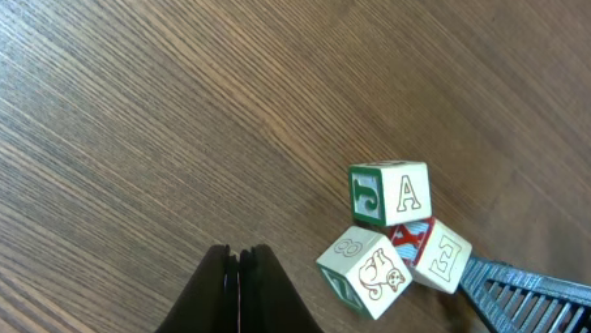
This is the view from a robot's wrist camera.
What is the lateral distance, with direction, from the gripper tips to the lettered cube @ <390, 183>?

right by 7.5 centimetres

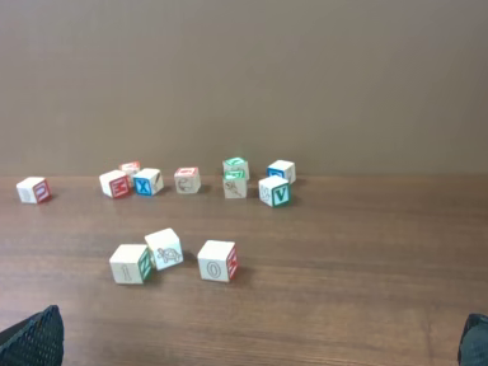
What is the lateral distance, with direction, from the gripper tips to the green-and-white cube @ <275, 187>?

right by 1.4 centimetres

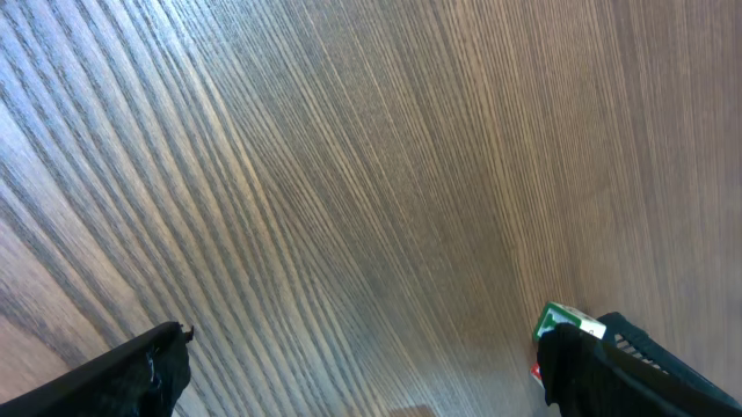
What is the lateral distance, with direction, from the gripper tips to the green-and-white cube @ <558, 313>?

right by 13.3 centimetres

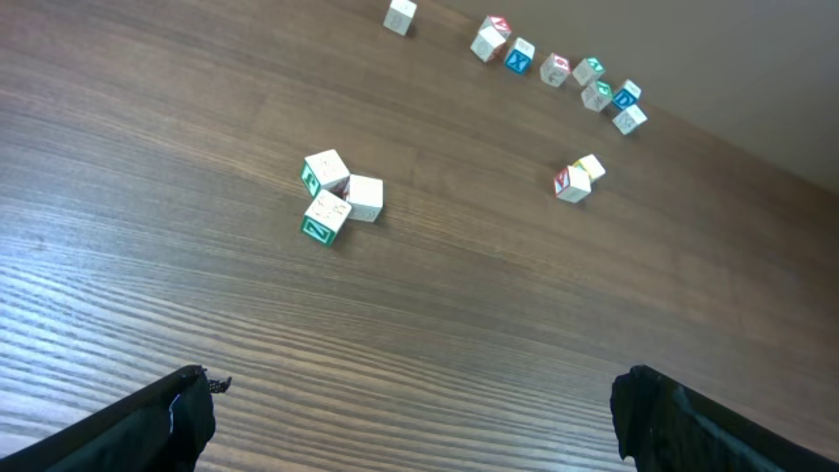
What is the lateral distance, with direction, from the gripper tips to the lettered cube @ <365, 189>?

left by 4.9 centimetres

